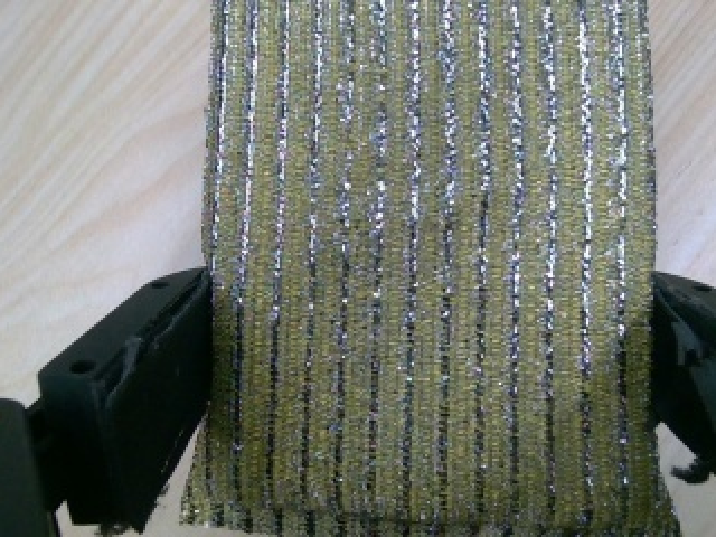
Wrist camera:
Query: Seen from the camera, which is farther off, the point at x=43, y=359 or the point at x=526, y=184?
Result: The point at x=43, y=359 sits farther back.
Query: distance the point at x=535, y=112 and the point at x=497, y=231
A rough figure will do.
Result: Roughly 0.02 m.
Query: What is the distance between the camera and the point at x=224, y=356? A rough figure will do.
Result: Around 0.09 m.
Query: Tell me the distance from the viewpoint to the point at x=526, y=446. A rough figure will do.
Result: Looks like 0.08 m.
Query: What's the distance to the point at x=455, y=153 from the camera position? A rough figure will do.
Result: Around 0.08 m.
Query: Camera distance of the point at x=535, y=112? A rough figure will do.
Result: I'd say 0.08 m.
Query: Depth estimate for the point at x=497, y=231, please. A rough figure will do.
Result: Around 0.08 m.
